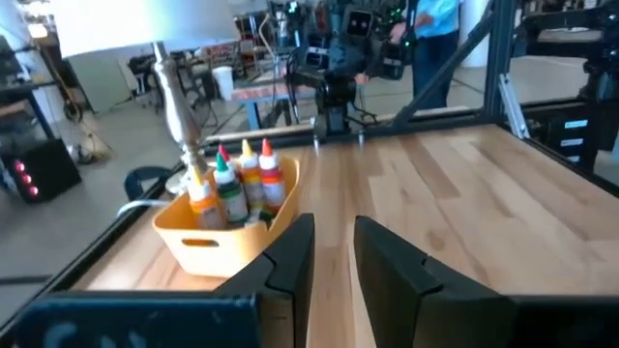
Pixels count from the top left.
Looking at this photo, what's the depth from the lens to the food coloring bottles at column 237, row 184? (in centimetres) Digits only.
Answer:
43.0
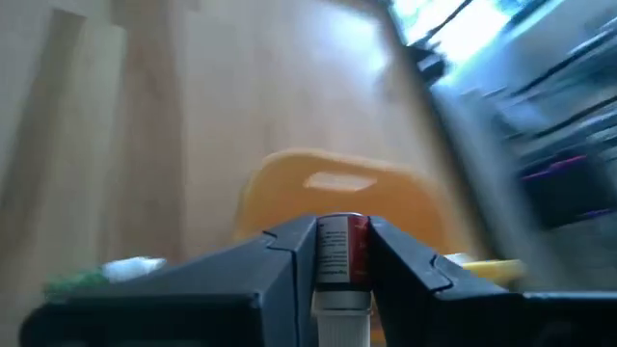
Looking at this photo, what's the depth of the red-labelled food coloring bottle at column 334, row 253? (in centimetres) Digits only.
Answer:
9.1
